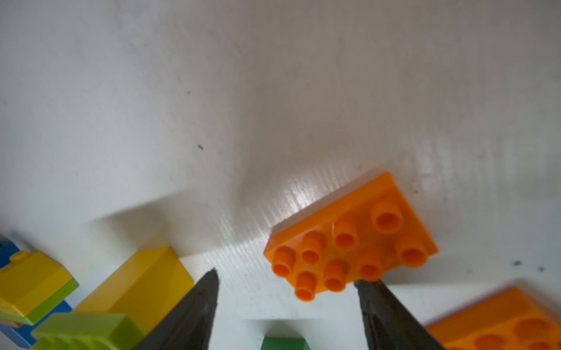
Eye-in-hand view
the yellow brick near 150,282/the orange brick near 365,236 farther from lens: The yellow brick.
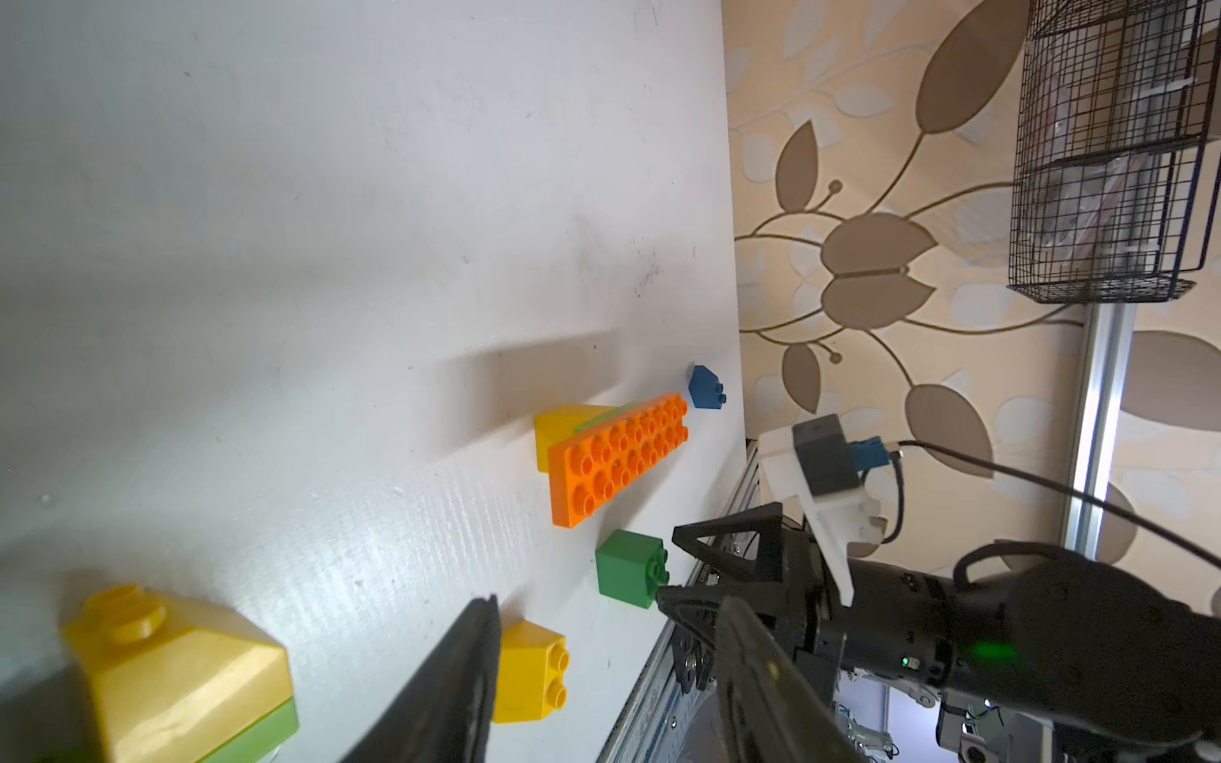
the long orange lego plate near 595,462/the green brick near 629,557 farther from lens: The green brick.
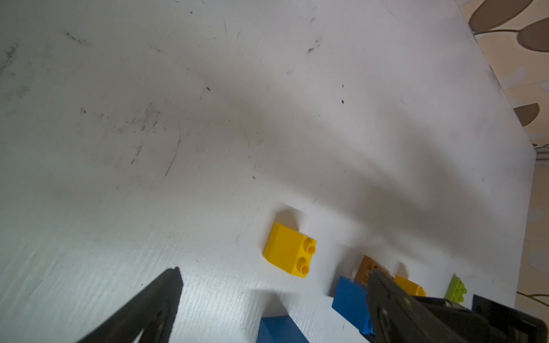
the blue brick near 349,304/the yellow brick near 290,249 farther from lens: The blue brick.
